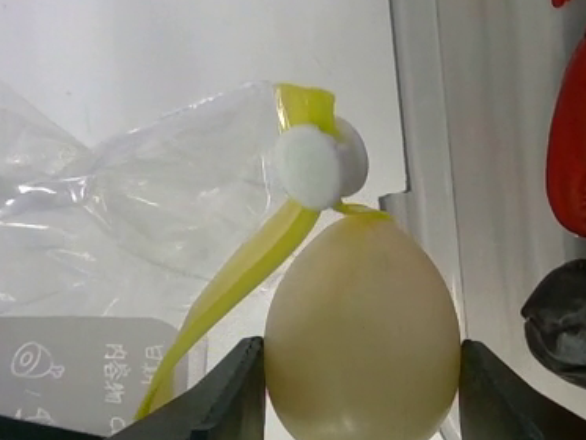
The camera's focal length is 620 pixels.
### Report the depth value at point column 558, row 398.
28.8 cm.

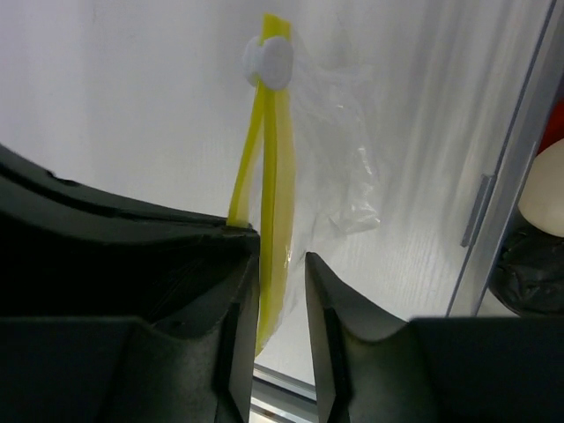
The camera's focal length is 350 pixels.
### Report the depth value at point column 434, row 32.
21.9 cm.

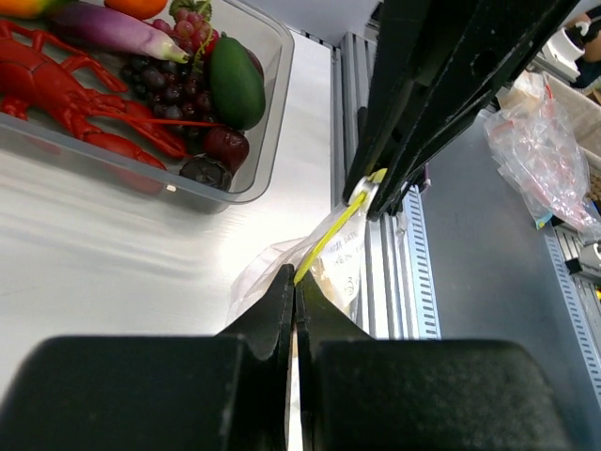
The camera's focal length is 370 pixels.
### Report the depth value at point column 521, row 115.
80.4 cm.

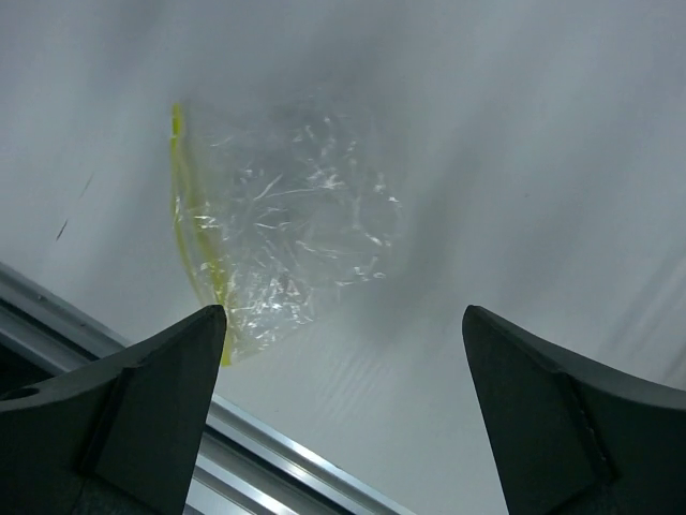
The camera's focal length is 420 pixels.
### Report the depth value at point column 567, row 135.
24.6 cm.

